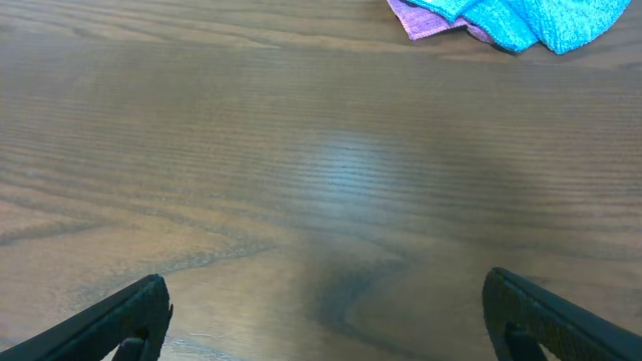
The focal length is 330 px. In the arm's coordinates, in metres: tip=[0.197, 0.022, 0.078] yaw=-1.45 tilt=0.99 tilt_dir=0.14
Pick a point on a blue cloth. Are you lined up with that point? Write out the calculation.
Blue cloth: pixel (563, 23)
Where the gripper would land if it went straight down: (322, 336)
Error right in the image ≈ 0.200 m
Error up in the image ≈ 0.232 m
Image right, in the arm's axes = (cos(yaw), sin(yaw)) = (cos(-1.45), sin(-1.45)) = (0.121, -0.993)
Image up, in the arm's axes = (-sin(yaw), cos(yaw)) = (0.993, 0.121)
Move = error right × image right + error up × image up = 0.200 × (0.121, -0.993) + 0.232 × (0.993, 0.121) = (0.255, -0.171) m
New position = tip + move = (0.197, 0.022) + (0.255, -0.171) = (0.452, -0.149) m
Distance to move = √(0.255² + (-0.171)²) = 0.307 m
Lined up (within 0.02 m)? 0.307 ≥ 0.02, so no
